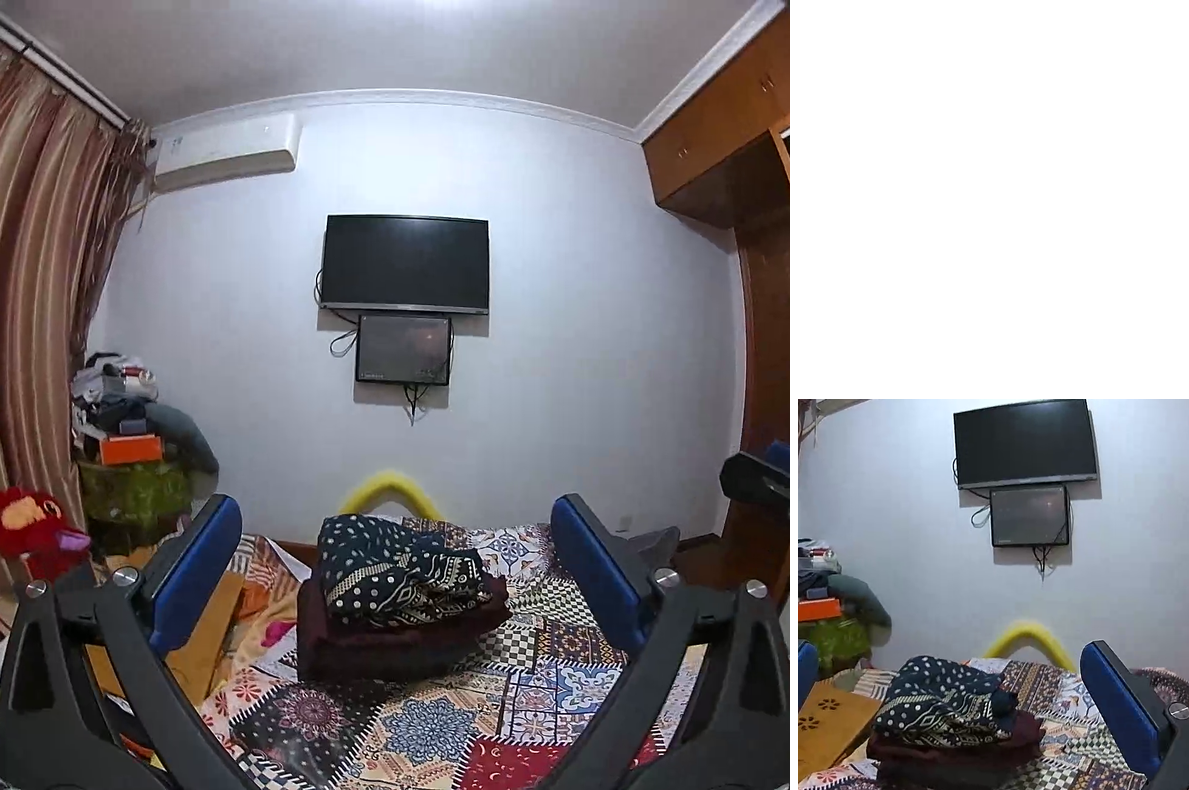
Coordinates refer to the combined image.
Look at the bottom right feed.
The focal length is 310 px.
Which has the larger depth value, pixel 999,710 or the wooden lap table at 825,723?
In terms of distance to the camera, between pixel 999,710 and the wooden lap table at 825,723 the larger belongs to the wooden lap table at 825,723.
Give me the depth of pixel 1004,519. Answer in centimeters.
The estimated depth of pixel 1004,519 from the camera is 151.6 centimetres.
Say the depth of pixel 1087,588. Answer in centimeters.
The camera sees pixel 1087,588 at a depth of 154.8 centimetres.
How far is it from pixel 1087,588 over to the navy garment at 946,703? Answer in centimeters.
Going straight from pixel 1087,588 to the navy garment at 946,703 covers 123.5 centimetres.
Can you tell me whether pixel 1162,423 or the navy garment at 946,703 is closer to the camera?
Comparing pixel 1162,423 with the navy garment at 946,703, the nearer to the camera is the navy garment at 946,703.
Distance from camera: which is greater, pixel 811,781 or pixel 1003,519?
As for pixel 811,781 and pixel 1003,519, the farther away is pixel 1003,519.
